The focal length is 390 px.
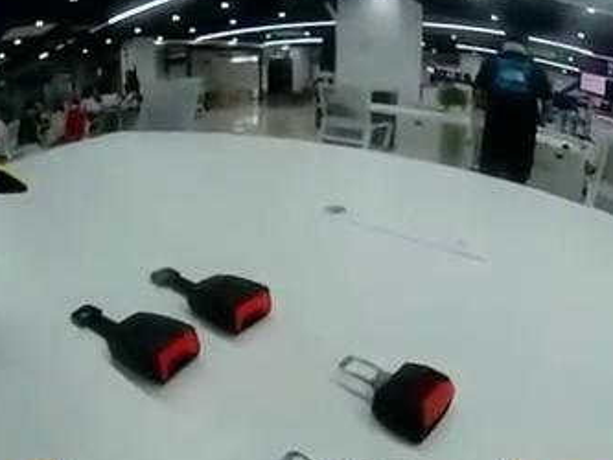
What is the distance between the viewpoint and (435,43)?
5.327 metres

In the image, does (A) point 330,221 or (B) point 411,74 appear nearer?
(A) point 330,221

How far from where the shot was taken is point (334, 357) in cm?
30.8

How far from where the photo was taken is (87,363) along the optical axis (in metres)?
0.284

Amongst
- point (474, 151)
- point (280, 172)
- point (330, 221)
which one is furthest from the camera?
point (474, 151)

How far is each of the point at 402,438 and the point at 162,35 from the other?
7.151 meters

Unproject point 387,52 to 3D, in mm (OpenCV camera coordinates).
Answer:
(1191, -2596, 5147)

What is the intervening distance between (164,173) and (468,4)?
587.2 cm

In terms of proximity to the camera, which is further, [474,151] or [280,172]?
[474,151]

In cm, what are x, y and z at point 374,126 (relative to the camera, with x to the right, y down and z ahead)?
(60.3, -92.9, 333.3)

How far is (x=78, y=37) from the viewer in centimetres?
510.7

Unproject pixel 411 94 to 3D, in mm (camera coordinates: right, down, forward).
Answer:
(1474, -1934, 5123)

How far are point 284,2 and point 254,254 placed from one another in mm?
6316

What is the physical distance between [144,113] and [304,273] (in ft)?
5.965

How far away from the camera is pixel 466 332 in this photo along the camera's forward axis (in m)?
0.345

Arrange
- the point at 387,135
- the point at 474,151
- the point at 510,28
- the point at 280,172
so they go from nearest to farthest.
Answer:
1. the point at 280,172
2. the point at 474,151
3. the point at 387,135
4. the point at 510,28

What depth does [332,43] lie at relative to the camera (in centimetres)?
561.1

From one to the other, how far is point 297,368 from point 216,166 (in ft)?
2.536

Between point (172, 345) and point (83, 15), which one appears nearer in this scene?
point (172, 345)

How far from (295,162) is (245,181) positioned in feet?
0.722

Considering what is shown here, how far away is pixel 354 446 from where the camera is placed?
0.223 metres

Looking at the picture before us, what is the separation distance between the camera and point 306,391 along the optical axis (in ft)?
0.888

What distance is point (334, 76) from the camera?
5.586 m
